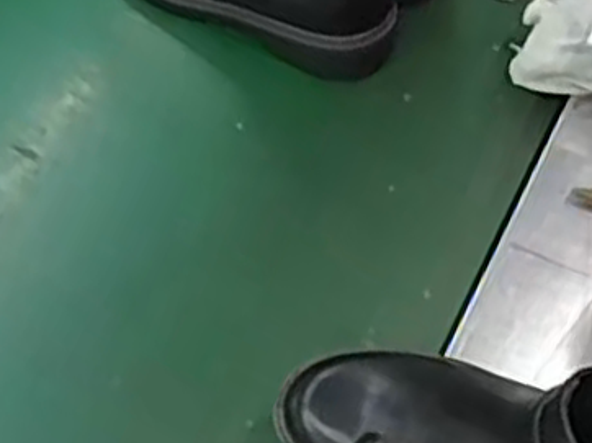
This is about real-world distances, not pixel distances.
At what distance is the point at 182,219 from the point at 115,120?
0.088m

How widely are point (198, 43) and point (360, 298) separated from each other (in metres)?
0.224

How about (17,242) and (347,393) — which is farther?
(17,242)

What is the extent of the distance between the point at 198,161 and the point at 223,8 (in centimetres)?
11.2

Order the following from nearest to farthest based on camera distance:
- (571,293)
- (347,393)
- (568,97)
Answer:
(347,393), (571,293), (568,97)

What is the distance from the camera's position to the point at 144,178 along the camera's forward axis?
28.55 inches

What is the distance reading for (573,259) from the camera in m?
0.644

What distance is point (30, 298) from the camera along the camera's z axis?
68.8 centimetres

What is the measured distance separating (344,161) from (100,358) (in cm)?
20.2

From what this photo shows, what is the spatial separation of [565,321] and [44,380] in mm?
314

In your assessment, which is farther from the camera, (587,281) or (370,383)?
(587,281)

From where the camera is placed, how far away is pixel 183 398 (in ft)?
2.140

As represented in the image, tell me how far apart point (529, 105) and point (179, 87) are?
0.239m

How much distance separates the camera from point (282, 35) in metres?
0.746

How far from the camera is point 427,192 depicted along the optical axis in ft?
2.314

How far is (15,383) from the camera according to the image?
66.3cm

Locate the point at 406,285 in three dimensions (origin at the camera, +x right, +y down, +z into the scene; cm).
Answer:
(7.0, 4.1, 68.0)

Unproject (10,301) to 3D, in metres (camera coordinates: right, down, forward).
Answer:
(-0.176, 0.050, 0.686)

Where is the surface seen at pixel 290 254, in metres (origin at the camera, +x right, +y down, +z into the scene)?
(-0.003, 0.021, 0.693)

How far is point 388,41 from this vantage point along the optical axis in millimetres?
764

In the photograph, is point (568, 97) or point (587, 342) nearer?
point (587, 342)

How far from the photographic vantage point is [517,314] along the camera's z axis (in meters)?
0.628

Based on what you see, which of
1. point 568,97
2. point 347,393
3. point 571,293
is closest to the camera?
point 347,393
